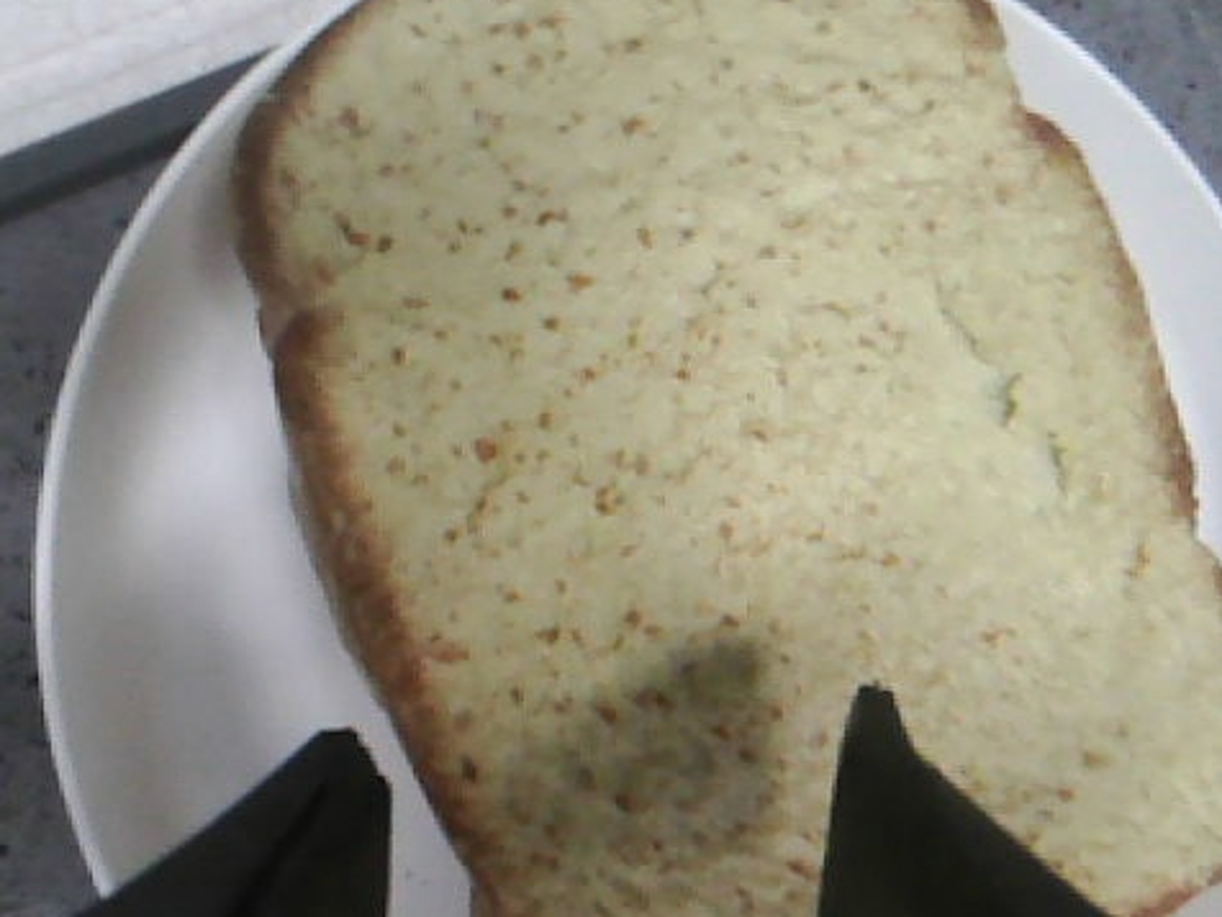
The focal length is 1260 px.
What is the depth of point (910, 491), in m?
0.157
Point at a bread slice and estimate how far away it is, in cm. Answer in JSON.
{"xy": [707, 335], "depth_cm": 15.0}
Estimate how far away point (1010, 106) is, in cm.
16.4
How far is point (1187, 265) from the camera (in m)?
0.197
